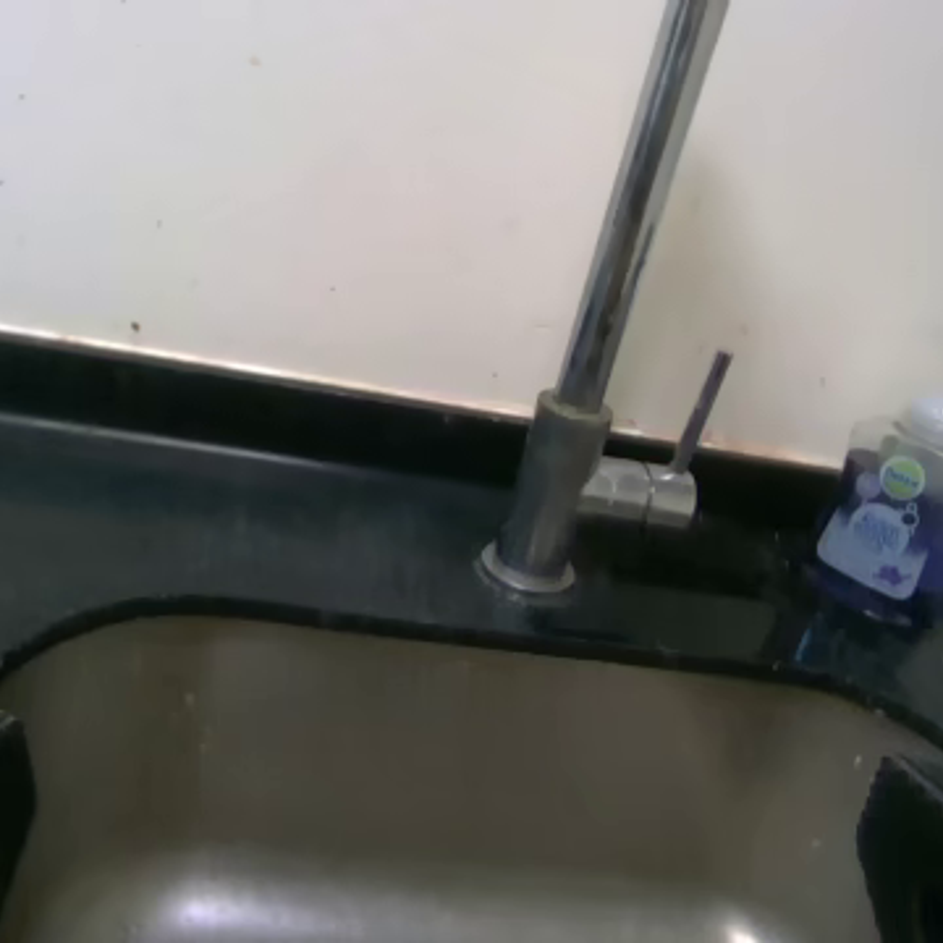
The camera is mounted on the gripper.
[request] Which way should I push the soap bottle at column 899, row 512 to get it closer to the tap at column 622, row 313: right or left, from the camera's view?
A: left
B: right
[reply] A
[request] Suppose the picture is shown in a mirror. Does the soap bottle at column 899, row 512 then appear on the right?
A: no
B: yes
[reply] A
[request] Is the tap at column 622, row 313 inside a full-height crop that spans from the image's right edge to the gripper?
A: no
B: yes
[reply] B
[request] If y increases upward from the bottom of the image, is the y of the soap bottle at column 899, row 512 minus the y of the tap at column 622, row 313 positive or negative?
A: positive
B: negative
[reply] B
